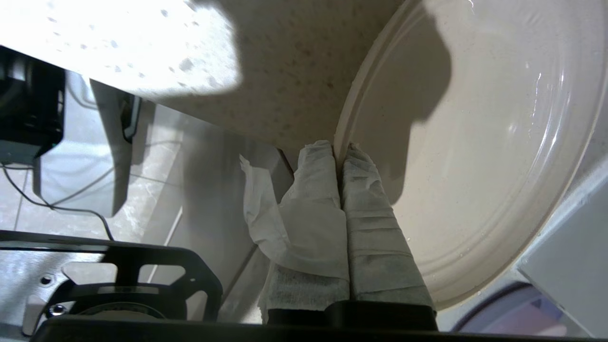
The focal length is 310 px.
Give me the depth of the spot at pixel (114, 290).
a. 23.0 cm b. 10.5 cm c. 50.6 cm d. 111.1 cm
a
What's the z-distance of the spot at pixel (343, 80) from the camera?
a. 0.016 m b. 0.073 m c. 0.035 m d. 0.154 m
d
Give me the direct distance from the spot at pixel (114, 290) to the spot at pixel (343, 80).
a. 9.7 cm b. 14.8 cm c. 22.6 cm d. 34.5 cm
c
